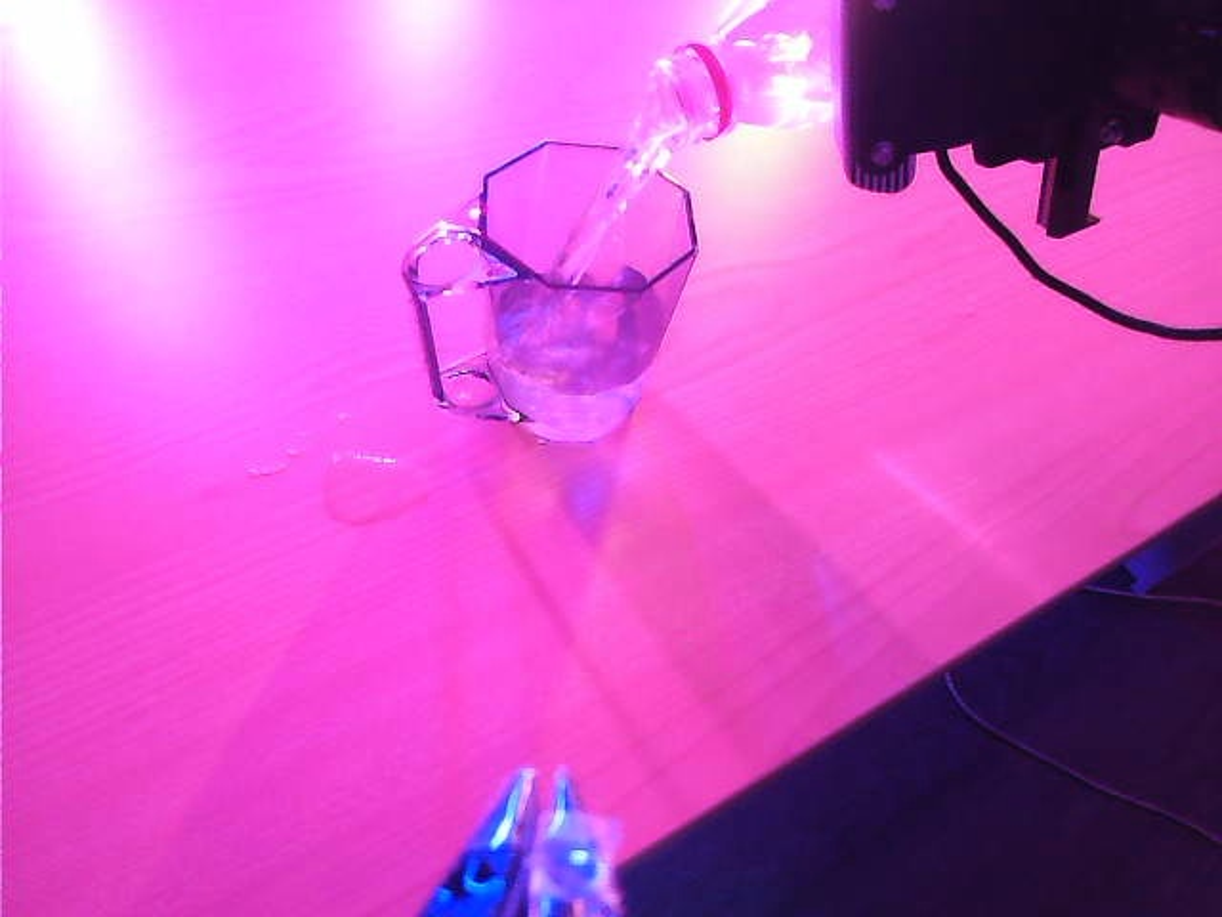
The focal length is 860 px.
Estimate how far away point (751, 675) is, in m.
0.332
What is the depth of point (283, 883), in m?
0.271
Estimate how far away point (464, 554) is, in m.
0.343
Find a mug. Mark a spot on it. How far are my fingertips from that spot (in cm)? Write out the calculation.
Where the fingertips would meet: at (542, 808), depth ≈ 9.5 cm
Mug: at (541, 348), depth ≈ 32.1 cm
Ahead = object depth - fingertip depth = 32.1 - 9.5 = 22.6 cm
Right of the fingertips ≈ -2.3 cm
Down from the fingertips ≈ -8.0 cm
Straight-line distance = sqrt(ahead^2 + right^2 + down^2) = sqrt(22.6^2 + (-2.3)^2 + (-8.0)^2) = 24.1 cm
